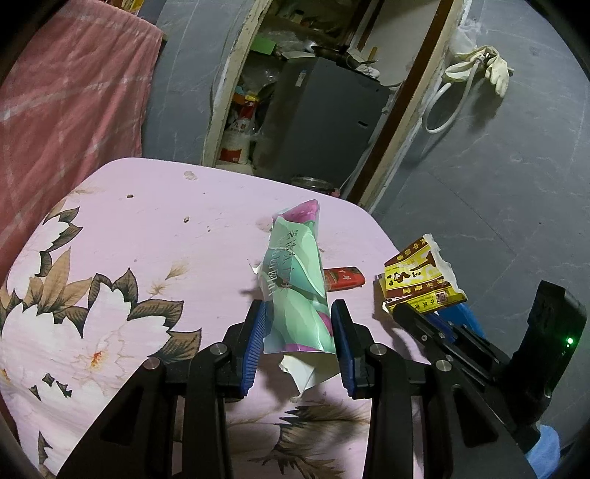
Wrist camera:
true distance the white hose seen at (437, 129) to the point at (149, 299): 1.001 m
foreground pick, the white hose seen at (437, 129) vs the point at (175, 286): The point at (175, 286)
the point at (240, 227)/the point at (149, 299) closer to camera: The point at (149, 299)
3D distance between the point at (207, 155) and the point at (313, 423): 0.755 m
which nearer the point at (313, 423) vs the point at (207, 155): The point at (313, 423)
